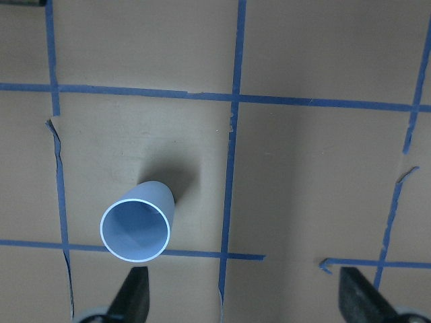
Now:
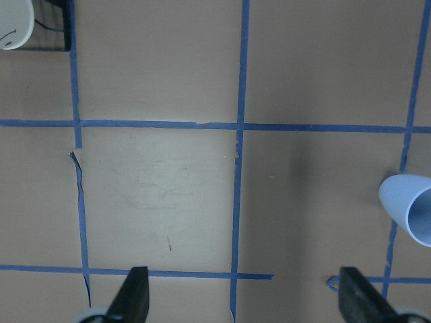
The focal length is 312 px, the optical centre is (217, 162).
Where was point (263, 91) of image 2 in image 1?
[262, 59]
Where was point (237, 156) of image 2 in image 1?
[231, 130]
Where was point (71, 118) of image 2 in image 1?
[48, 82]
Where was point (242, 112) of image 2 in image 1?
[238, 81]
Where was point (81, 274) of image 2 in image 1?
[61, 250]
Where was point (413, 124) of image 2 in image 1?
[420, 103]
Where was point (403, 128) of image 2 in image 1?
[409, 106]
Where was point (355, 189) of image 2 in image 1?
[354, 169]
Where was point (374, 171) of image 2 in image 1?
[375, 151]
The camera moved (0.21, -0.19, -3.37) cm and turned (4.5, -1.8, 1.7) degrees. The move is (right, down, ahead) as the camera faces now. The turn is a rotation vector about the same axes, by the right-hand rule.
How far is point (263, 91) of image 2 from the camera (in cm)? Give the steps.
Same point in image 1: (262, 59)
Lens distortion: small
With the camera's turn undone = (262, 59) rotated by (-4.5, 1.8, -1.7) degrees = (268, 84)
Parallax in y = 84 - 91 = -7 px, too small to triangulate
Depth ≈ 44.2 cm
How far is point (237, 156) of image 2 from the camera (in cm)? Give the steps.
Same point in image 1: (231, 130)
Lens distortion: small
With the camera's turn undone = (231, 130) rotated by (-4.5, 1.8, -1.7) degrees = (240, 154)
Parallax in x = 240 - 237 = 3 px, too small to triangulate
Depth ≈ 46.1 cm
